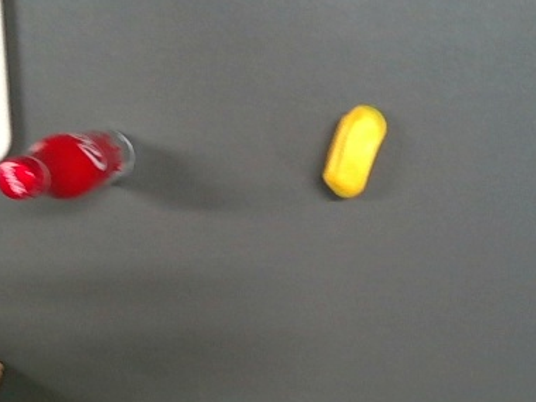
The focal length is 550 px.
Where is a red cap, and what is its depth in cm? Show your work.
Position in the image: (21, 178)
Edges: (22, 157), (22, 198)
Apparent size = 198 − 157 = 41 px
True size ≈ 2.7 cm
Depth = focal length × true size / apparent size = 550 × 2.7 / 41 = 36.2 cm
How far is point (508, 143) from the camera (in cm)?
50.5
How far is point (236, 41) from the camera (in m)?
0.49
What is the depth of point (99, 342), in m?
0.58
